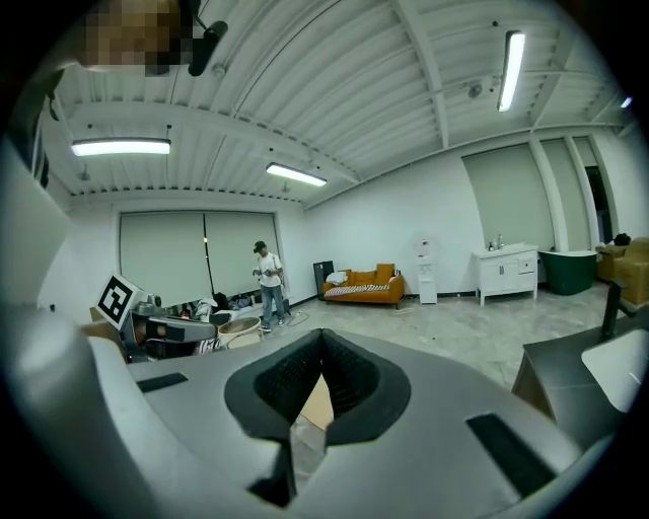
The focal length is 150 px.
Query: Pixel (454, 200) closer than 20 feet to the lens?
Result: yep
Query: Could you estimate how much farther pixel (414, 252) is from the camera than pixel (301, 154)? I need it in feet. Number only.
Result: 2.5
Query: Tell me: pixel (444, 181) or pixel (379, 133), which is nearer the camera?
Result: pixel (379, 133)
